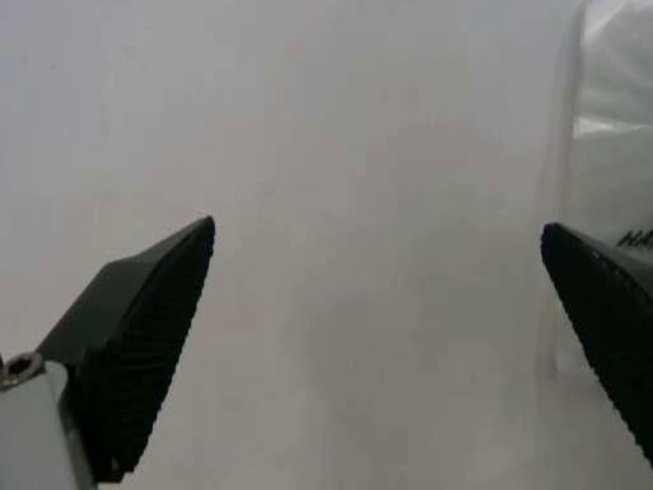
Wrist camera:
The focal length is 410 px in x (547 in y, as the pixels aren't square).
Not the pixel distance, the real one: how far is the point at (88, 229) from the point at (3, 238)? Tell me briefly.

I'd say 93mm.

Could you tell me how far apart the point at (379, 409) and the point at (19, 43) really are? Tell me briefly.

479mm or so.

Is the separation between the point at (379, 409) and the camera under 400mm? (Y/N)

N

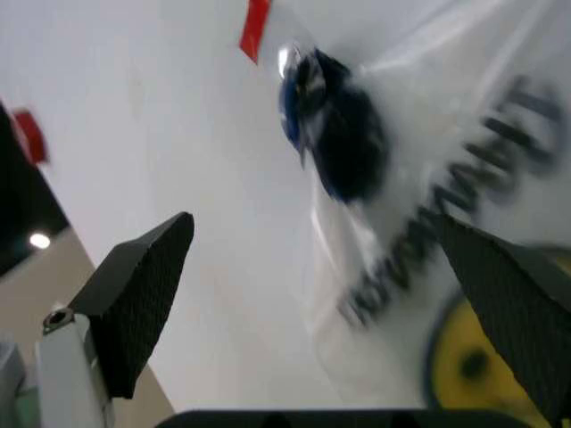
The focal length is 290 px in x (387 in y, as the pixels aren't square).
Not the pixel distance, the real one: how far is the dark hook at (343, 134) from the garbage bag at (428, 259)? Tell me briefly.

I'd say 92mm.

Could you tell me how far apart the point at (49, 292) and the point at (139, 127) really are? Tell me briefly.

1976mm or so.

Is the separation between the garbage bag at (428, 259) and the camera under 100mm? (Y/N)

N

